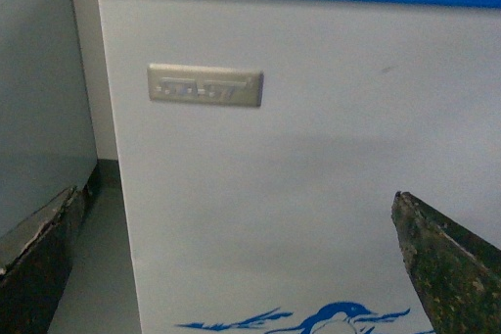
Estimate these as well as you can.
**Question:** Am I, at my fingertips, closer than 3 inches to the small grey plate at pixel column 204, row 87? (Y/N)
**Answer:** N

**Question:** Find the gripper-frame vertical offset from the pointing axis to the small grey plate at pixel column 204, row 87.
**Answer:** 1.4 inches down

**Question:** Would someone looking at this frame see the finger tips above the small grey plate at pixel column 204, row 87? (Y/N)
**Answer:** N

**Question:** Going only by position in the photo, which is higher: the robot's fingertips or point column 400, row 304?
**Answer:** the robot's fingertips

